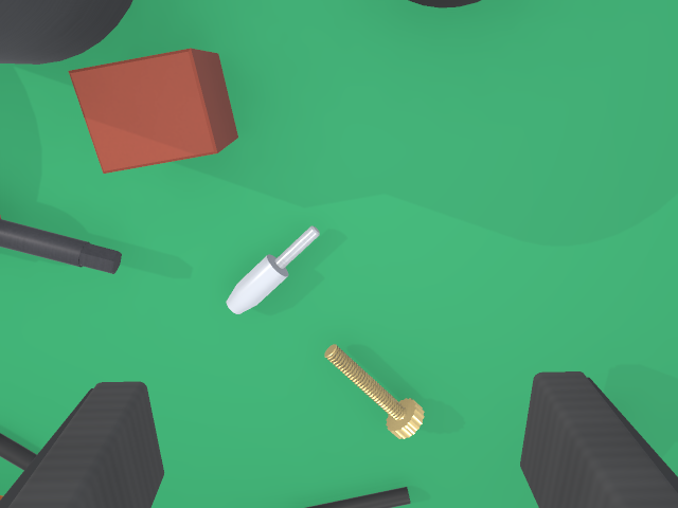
<question>Could you estimate how far the surface at [124, 308] is from the camera in centimeters?</question>
<answer>The z-distance from the camera to the surface at [124, 308] is 17 cm.</answer>
<question>What distance separates the surface at [139, 171] from the camera in centimeters?</question>
<answer>Measured from the camera, the surface at [139, 171] is 16 cm away.</answer>
<question>From the camera, how far is the block at [156, 108] in centimeters?</question>
<answer>The block at [156, 108] appears at a camera distance of 12 cm.</answer>
<question>The surface at [527, 243] or the surface at [253, 440], farther from camera?</question>
<answer>As for the surface at [527, 243] and the surface at [253, 440], the farther away is the surface at [253, 440].</answer>
<question>Is the surface at [280, 213] in front of the surface at [233, 4], as seen from the camera? Answer yes or no.</question>
<answer>no</answer>
<question>Let me know the depth of the bolt at [399, 412]. Answer in centimeters.</question>
<answer>The distance from the camera to the bolt at [399, 412] comes out to 18 cm.</answer>
<question>The plug at [267, 275] is how far from the camera in centimeters?</question>
<answer>The camera is separated from the plug at [267, 275] by 16 cm.</answer>
<question>Tell me the distance between the surface at [233, 4] and the plug at [267, 275]. Answer in centimeters.</question>
<answer>The segment joining the surface at [233, 4] and the plug at [267, 275] has a length of 8 cm.</answer>
